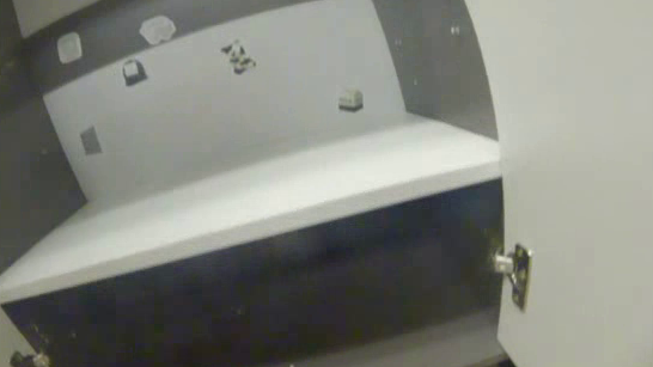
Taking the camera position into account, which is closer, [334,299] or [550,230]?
[550,230]

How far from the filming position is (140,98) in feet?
1.386

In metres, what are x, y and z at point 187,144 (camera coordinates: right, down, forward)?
(-0.168, -0.059, 0.448)

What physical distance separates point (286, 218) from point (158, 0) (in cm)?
35.9

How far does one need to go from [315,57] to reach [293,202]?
25.6cm

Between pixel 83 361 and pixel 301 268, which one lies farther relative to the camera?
pixel 301 268

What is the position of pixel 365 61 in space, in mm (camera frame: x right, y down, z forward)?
(51, -170, 450)

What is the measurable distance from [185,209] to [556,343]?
0.323 m

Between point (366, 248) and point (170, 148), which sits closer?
point (170, 148)

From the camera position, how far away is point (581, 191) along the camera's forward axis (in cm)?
18.7

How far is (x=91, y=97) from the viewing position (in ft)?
1.347

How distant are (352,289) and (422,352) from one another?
152mm

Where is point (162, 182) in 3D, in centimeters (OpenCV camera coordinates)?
(-20.1, -0.7, 44.3)

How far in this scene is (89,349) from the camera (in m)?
0.353

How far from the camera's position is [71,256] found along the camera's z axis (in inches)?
10.63

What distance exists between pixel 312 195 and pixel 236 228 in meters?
0.061

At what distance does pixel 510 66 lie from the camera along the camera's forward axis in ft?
0.727

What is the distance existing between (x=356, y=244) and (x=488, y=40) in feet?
1.352

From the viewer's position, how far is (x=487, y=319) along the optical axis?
356 millimetres

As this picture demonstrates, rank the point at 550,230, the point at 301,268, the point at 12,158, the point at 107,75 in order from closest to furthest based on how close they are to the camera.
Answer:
the point at 550,230 → the point at 12,158 → the point at 107,75 → the point at 301,268

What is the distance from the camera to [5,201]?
0.979ft

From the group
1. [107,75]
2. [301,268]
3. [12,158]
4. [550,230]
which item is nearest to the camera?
[550,230]

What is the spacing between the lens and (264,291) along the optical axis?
1.642ft
